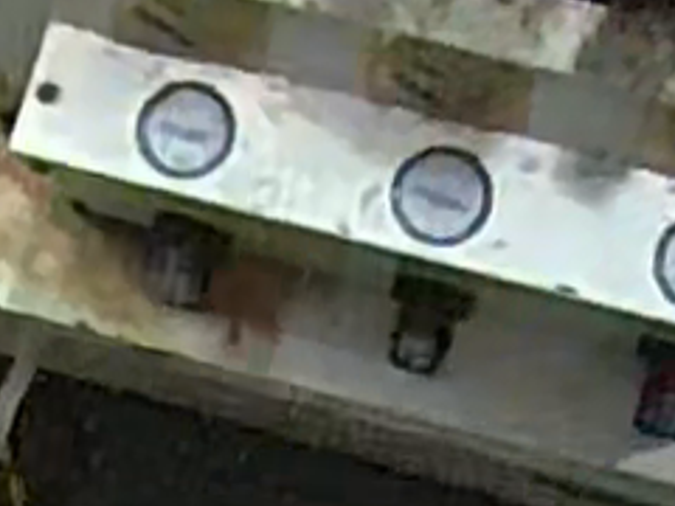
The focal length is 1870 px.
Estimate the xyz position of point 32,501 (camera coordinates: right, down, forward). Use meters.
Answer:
(-0.238, 0.195, 1.456)

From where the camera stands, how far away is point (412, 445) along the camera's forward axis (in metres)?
1.383

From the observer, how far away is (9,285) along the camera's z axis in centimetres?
88.9

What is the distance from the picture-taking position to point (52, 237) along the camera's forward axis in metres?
0.877

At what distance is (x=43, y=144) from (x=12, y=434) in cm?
69.7

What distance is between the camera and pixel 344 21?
74.9 cm

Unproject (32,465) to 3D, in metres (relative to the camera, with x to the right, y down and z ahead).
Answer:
(-0.238, 0.166, 1.453)

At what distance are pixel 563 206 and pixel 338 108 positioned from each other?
99 mm

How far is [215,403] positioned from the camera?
1.436 metres

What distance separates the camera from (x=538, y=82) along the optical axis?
29.08 inches

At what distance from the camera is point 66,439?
145.1cm

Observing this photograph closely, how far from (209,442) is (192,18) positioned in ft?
2.347

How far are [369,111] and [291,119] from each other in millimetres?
33

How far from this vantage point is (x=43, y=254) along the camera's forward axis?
2.891 feet

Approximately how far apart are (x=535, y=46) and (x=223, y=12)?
128 millimetres

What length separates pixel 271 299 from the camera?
2.805 ft

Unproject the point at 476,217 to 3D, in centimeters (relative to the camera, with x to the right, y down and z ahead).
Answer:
(5.7, -1.4, 76.0)
